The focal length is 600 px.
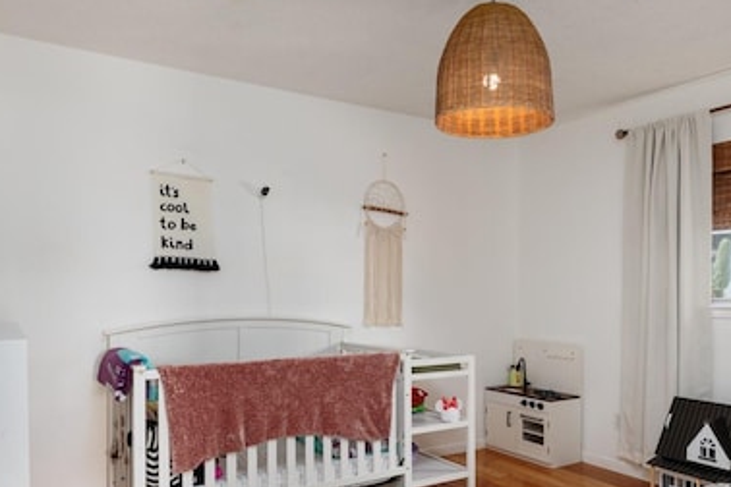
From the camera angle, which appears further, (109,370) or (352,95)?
(352,95)

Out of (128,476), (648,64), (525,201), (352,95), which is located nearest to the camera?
(128,476)

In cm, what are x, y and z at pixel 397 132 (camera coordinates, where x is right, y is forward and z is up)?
(22, 407, 72)

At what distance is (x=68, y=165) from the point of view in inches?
121

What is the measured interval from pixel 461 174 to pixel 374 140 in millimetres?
716

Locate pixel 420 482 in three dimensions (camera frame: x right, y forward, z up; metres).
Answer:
(0.29, 3.04, -1.25)

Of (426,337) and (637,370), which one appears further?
(426,337)

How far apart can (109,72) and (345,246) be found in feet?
5.13

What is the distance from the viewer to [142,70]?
10.8ft

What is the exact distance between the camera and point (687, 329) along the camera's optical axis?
124 inches

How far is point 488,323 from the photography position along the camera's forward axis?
14.1 ft

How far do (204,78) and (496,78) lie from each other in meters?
2.10

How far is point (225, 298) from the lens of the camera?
3394mm

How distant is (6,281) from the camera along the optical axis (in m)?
2.90

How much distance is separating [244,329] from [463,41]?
2.12 m

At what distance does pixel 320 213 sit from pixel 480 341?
1.51 m

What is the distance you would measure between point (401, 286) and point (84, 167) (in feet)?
6.39

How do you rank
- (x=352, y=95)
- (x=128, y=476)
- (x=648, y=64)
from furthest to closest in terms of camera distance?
(x=352, y=95) → (x=648, y=64) → (x=128, y=476)

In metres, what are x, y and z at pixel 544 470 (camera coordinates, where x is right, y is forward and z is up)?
(1.13, 3.63, -1.44)

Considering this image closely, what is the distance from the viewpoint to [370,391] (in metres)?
2.87

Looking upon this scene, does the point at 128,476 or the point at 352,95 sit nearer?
the point at 128,476

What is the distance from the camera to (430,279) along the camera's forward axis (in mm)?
4113

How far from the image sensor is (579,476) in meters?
3.50
